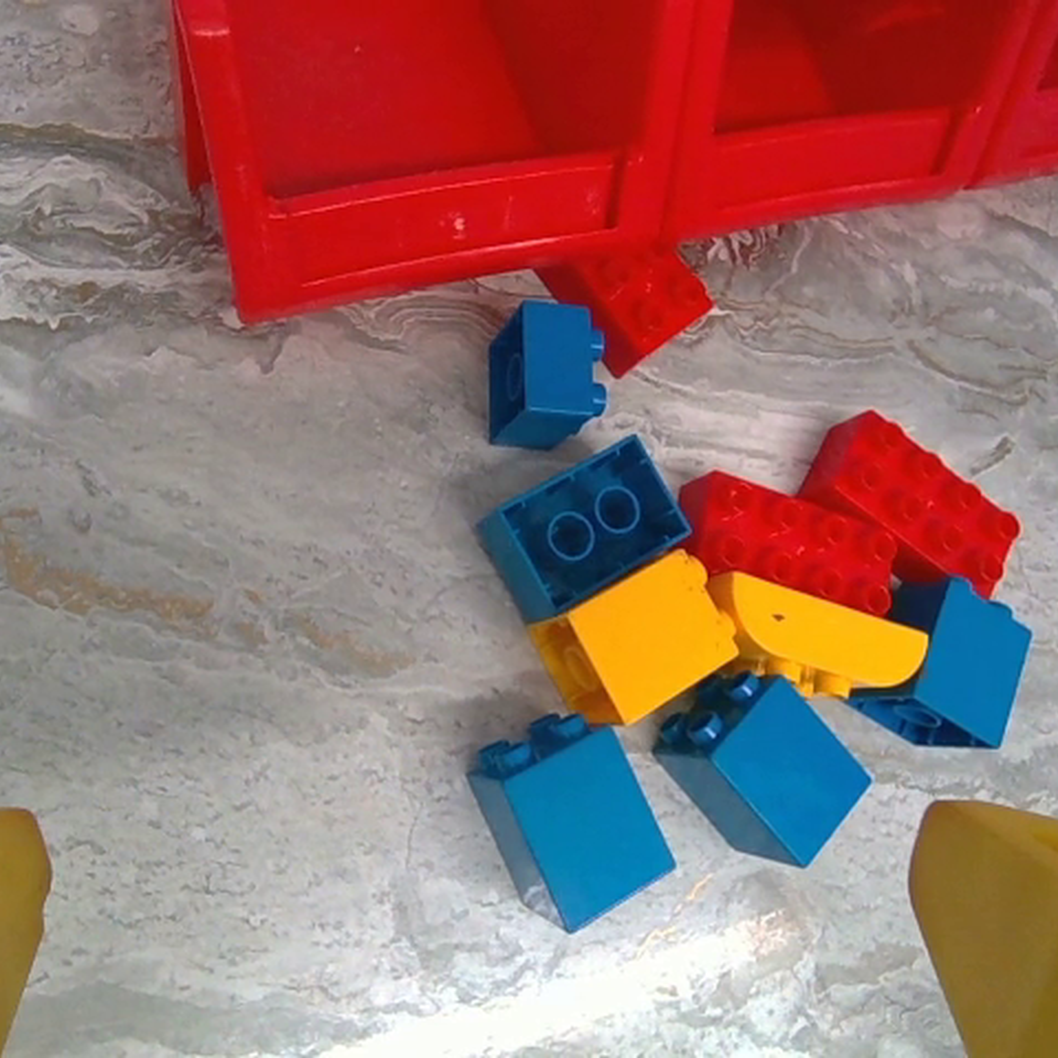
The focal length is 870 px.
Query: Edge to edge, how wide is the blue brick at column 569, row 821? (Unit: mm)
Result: Just about 39 mm.
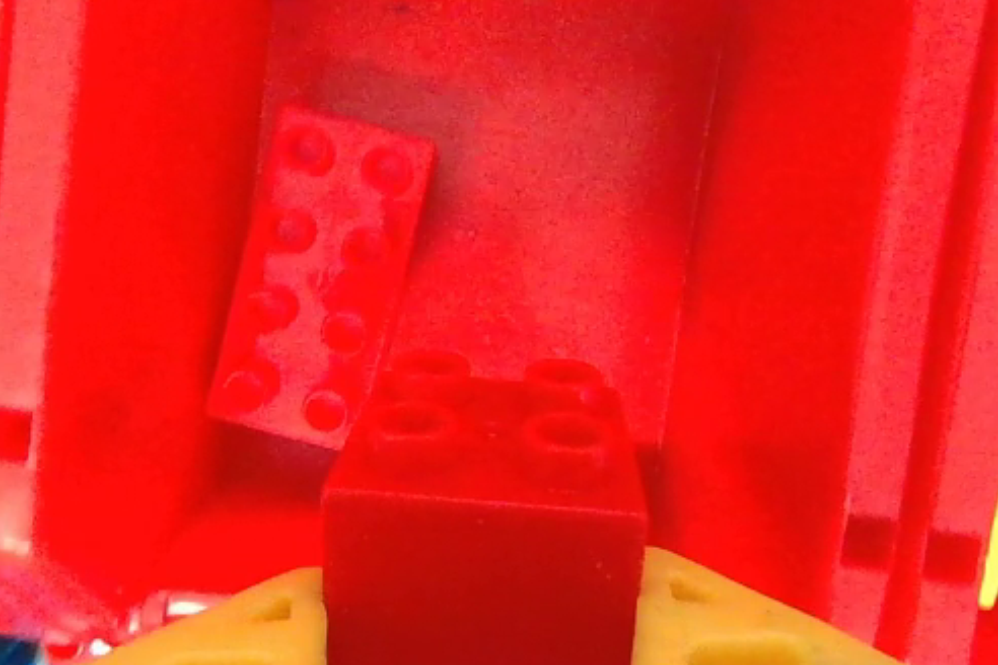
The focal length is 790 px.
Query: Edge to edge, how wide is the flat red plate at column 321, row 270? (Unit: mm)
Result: Just about 30 mm.
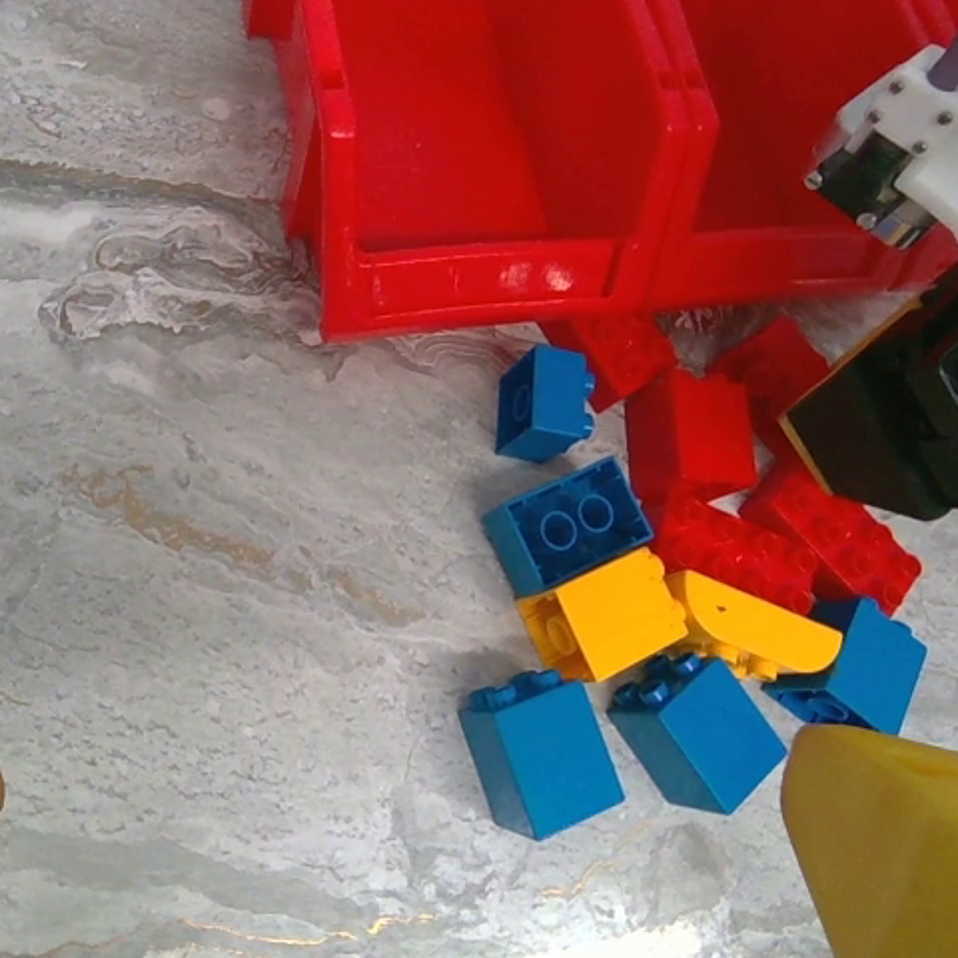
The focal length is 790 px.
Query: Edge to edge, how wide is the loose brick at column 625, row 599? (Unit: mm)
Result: Just about 33 mm.
